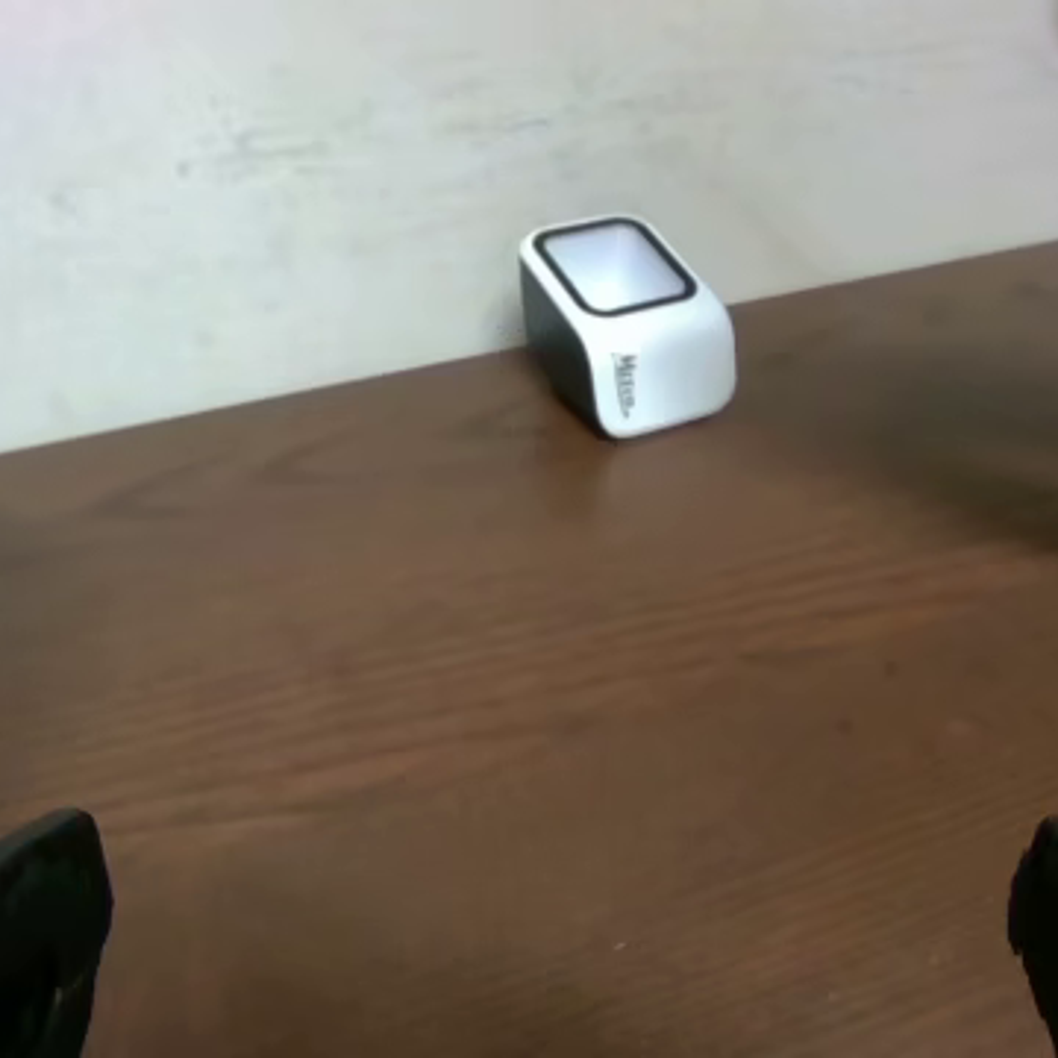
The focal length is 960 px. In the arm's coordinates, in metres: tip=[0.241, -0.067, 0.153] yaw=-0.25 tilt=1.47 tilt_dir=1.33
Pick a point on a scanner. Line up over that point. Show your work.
Scanner: at (627, 327)
Spot straight below the gripper: below the picture
Gap right in the picture ≈ 0.032 m
Gap up in the picture ≈ 0.414 m
Picture right, in the arm's axes = (cos(yaw), sin(yaw)) = (cos(-0.25), sin(-0.25)) = (0.969, -0.247)
Picture up, in the arm's axes = (-sin(yaw), cos(yaw)) = (0.247, 0.969)
Move = gap right × picture right + gap up × picture up = 0.032 × (0.969, -0.247) + 0.414 × (0.247, 0.969) = (0.133, 0.393) m
Goal = tip + move = (0.241, -0.067) + (0.133, 0.393) = (0.374, 0.326) m
Distance to move = √(0.133² + 0.393²) = 0.415 m
Lined up to begin with (within 0.02 m)? 0.415 ≥ 0.02, so no
